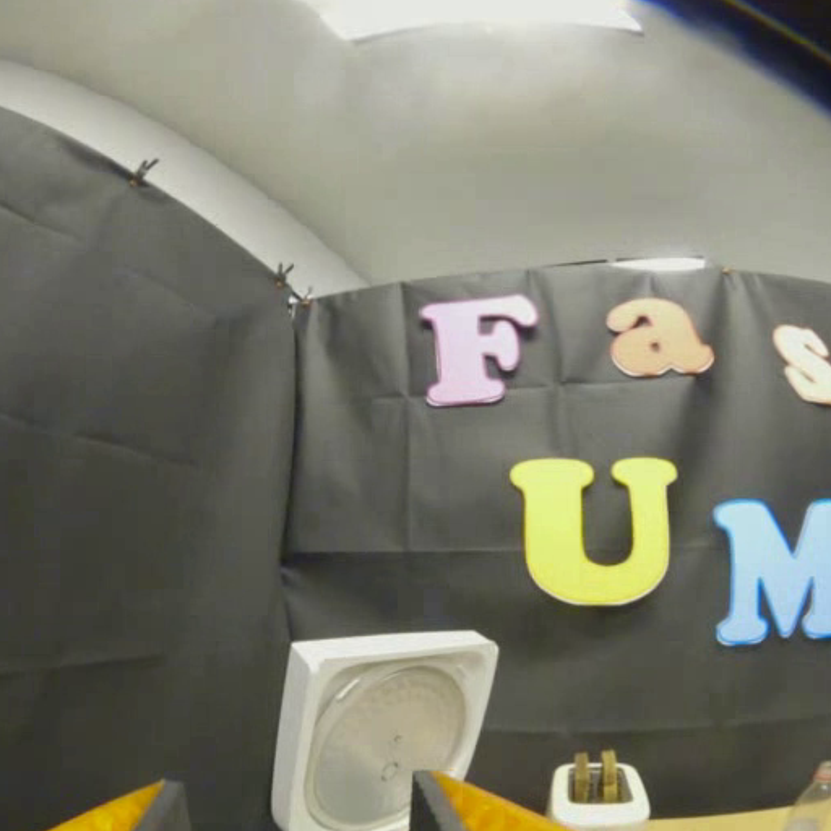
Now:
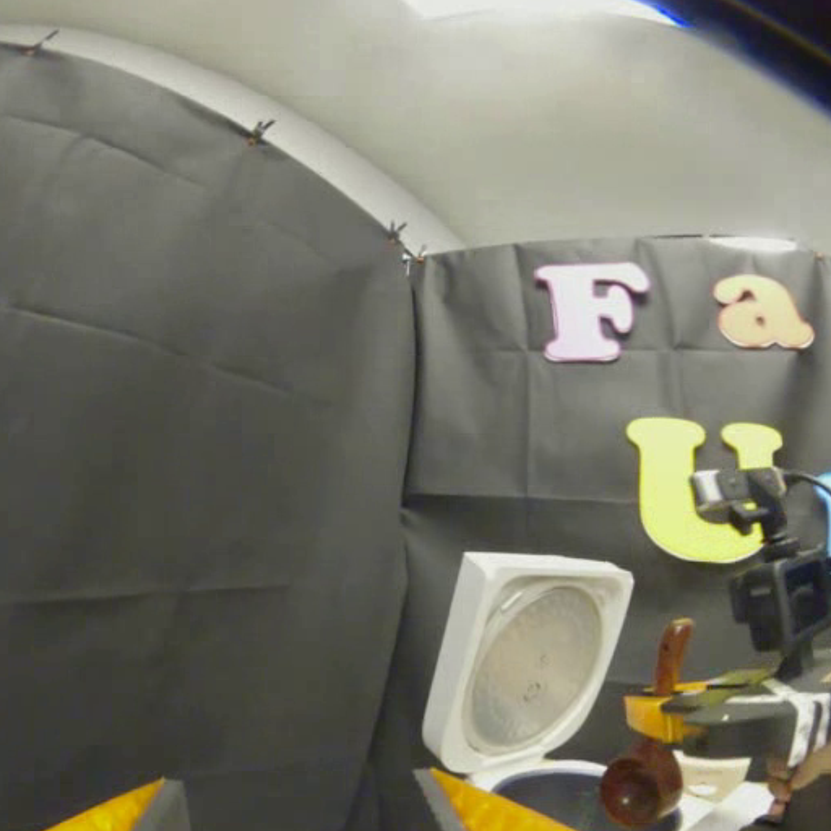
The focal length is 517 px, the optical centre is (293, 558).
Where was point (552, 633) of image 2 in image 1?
[404, 713]
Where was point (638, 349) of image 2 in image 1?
[524, 387]
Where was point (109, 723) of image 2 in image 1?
out of view
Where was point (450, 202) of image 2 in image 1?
[348, 234]
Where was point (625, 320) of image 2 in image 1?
[511, 357]
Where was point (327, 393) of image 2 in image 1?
[195, 452]
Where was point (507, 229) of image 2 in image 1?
[404, 262]
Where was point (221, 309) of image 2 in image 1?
[80, 370]
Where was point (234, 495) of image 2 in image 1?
[93, 566]
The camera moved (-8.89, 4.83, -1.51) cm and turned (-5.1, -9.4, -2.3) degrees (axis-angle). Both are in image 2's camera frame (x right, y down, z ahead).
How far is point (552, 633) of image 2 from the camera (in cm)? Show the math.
Same point in image 1: (404, 713)
Lens distortion: too large to triangulate
Estimated depth ~ 49.8 cm
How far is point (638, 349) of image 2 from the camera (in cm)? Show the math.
Same point in image 1: (524, 387)
Lens distortion: too large to triangulate
Estimated depth ~ 89.0 cm
